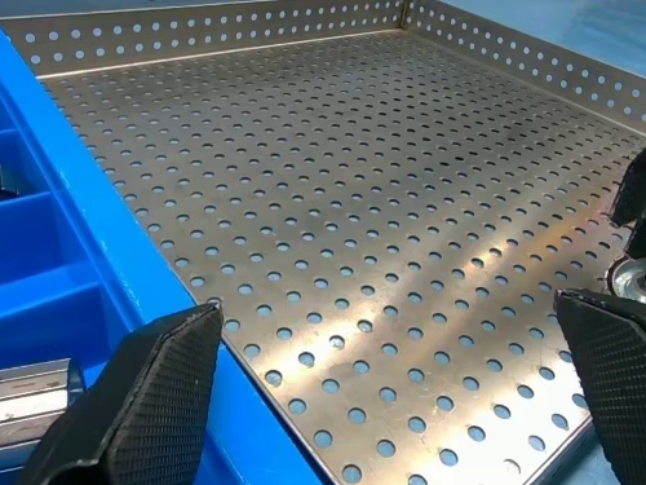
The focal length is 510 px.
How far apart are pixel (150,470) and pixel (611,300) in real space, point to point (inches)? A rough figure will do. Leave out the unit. 3
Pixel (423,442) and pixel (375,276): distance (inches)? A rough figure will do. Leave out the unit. 3
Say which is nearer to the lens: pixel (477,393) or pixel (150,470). pixel (150,470)
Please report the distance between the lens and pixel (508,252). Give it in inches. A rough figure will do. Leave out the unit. 10
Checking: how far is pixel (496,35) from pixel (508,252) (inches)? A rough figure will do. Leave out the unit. 12
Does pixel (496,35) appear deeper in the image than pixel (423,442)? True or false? true
